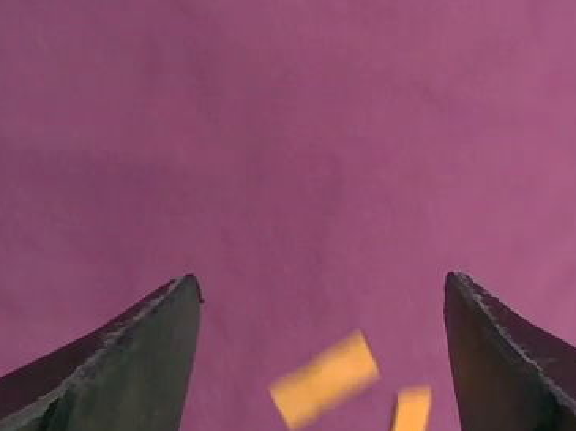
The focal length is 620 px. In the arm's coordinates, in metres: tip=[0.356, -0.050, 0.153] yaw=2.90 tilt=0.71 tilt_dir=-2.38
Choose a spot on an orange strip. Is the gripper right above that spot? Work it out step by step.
Orange strip: at (344, 368)
Going straight down, the gripper lands at: (201, 160)
Error right in the image: about 0.070 m
Error up in the image: about -0.122 m
Image right, in the arm's axes = (cos(yaw), sin(yaw)) = (cos(2.90), sin(2.90)) = (-0.971, 0.239)
Image up, in the arm's axes = (-sin(yaw), cos(yaw)) = (-0.239, -0.971)
Move = error right * image right + error up * image up = 0.070 * (-0.971, 0.239) + (-0.122) * (-0.239, -0.971) = (-0.039, 0.135) m
Target = tip + move = (0.356, -0.050) + (-0.039, 0.135) = (0.317, 0.085) m
Length of the move = sqrt((-0.039)^2 + 0.135^2) = 0.141 m
Lined up (within 0.02 m)? 0.141 >= 0.02, so no
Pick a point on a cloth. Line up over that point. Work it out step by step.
Cloth: at (373, 56)
Going straight down, the gripper lands at: (201, 160)
Error right in the image: about 0.083 m
Error up in the image: about 0.043 m
Image right, in the arm's axes = (cos(yaw), sin(yaw)) = (cos(2.90), sin(2.90)) = (-0.971, 0.239)
Image up, in the arm's axes = (-sin(yaw), cos(yaw)) = (-0.239, -0.971)
Move = error right * image right + error up * image up = 0.083 * (-0.971, 0.239) + 0.043 * (-0.239, -0.971) = (-0.091, -0.022) m
Target = tip + move = (0.356, -0.050) + (-0.091, -0.022) = (0.265, -0.072) m
Length of the move = sqrt((-0.091)^2 + (-0.022)^2) = 0.094 m
Lined up already (within 0.02 m)? 0.094 >= 0.02, so no
